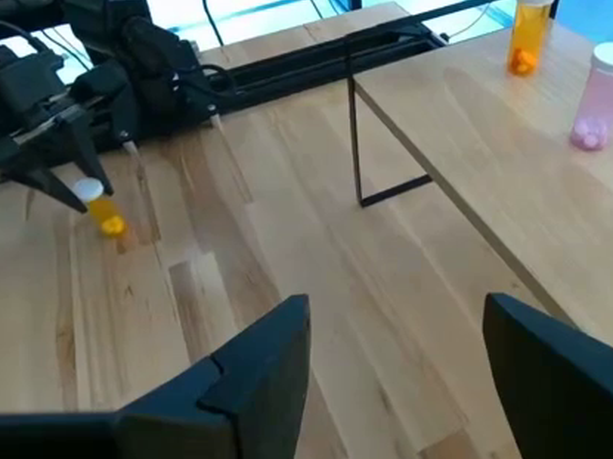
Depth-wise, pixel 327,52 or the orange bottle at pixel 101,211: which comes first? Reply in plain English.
Of pixel 327,52 and the orange bottle at pixel 101,211, the one in front from the camera's view is the orange bottle at pixel 101,211.
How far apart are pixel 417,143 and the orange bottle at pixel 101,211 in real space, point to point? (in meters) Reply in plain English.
The direct distance between pixel 417,143 and the orange bottle at pixel 101,211 works out to 0.328 m.
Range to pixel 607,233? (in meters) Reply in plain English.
Measured from the camera, pixel 607,233 is 0.243 m away.
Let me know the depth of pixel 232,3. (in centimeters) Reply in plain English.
Pixel 232,3 sits 287.7 cm from the camera.
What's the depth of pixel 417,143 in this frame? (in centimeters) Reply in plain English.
The distance between the lens and pixel 417,143 is 31.5 cm.
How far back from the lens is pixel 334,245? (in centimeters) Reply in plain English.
Pixel 334,245 appears at a camera distance of 45.9 cm.
